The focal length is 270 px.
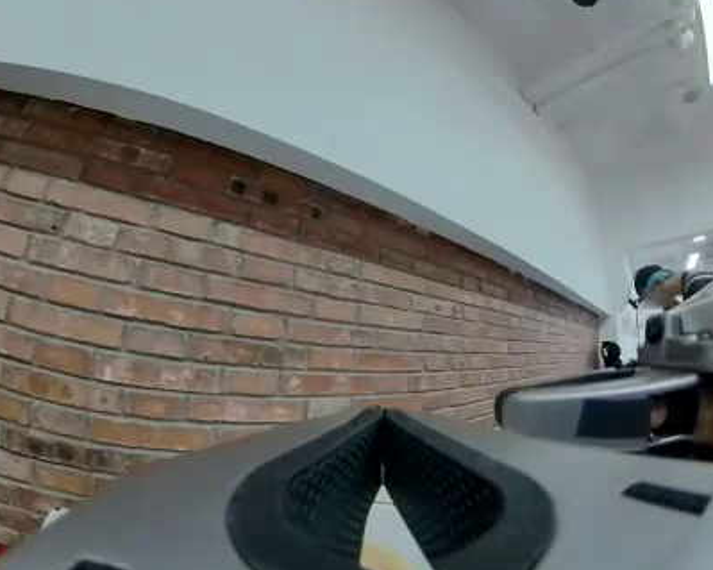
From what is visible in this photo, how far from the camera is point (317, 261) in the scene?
656 millimetres

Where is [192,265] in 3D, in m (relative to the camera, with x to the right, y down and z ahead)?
(-0.333, -0.038, 0.508)

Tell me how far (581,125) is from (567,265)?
184.4 centimetres

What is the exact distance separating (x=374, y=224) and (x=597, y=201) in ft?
10.936

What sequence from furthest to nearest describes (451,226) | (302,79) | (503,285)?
(503,285), (451,226), (302,79)

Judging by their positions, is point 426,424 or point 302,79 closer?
point 426,424

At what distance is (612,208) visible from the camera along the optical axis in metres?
2.276

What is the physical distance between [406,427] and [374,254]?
0.677 metres

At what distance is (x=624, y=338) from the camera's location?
2050 millimetres

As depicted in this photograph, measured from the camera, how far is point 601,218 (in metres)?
2.362

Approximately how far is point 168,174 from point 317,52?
0.475m

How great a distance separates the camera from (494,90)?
3.915ft

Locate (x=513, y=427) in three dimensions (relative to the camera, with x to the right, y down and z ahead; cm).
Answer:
(7.8, 7.3, 11.5)

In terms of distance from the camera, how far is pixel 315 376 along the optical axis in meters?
0.609

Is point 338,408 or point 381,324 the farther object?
point 381,324

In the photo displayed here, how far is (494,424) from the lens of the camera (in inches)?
37.88

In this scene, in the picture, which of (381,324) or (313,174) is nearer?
(313,174)

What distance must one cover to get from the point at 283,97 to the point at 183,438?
72.2 cm

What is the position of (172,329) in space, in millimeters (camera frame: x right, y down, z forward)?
(-355, 87, 471)

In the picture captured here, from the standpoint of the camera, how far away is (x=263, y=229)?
0.596m

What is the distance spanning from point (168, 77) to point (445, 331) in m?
0.983

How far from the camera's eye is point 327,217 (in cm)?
68.9

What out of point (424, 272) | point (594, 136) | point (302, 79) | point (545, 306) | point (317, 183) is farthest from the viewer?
point (594, 136)
